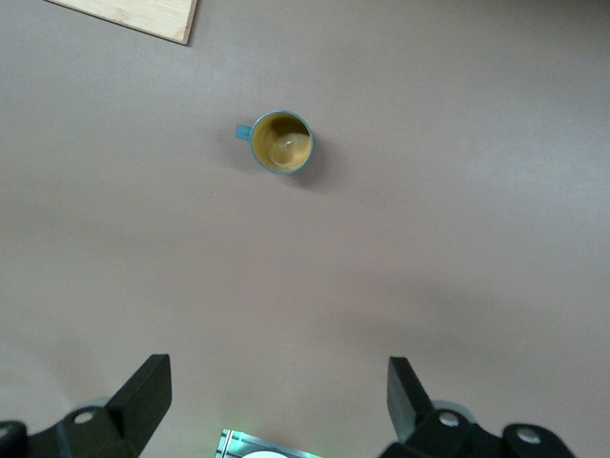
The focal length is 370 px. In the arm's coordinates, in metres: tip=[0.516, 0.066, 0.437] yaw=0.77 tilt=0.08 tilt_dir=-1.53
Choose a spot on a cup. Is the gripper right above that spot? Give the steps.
Cup: at (280, 138)
Where the gripper would land: (312, 219)
Offset right in the image ≈ -0.049 m
Offset up in the image ≈ 0.127 m
Image right, in the arm's axes = (cos(yaw), sin(yaw)) = (cos(0.77), sin(0.77)) = (0.718, 0.696)
Image up, in the arm's axes = (-sin(yaw), cos(yaw)) = (-0.696, 0.718)
Move = offset right × image right + offset up × image up = -0.049 × (0.718, 0.696) + 0.127 × (-0.696, 0.718) = (-0.124, 0.057) m
Goal = tip + move = (0.516, 0.066) + (-0.124, 0.057) = (0.392, 0.123) m
Length of the move = √((-0.124)² + 0.057²) = 0.136 m
Lined up (within 0.02 m)? 0.136 ≥ 0.02, so no
